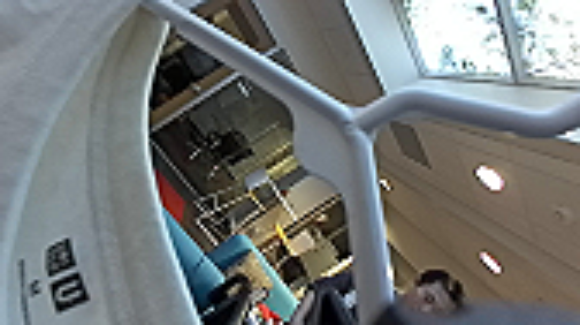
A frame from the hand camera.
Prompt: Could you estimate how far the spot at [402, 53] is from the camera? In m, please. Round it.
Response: Depth: 3.7 metres.

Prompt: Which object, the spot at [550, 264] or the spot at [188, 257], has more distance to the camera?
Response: The spot at [550, 264], by depth.

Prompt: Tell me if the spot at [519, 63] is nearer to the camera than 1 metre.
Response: No.

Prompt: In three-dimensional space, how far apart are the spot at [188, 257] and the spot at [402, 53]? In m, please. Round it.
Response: 3.5 metres or so.

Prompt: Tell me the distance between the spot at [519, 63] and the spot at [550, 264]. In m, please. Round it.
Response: ~1.8 metres

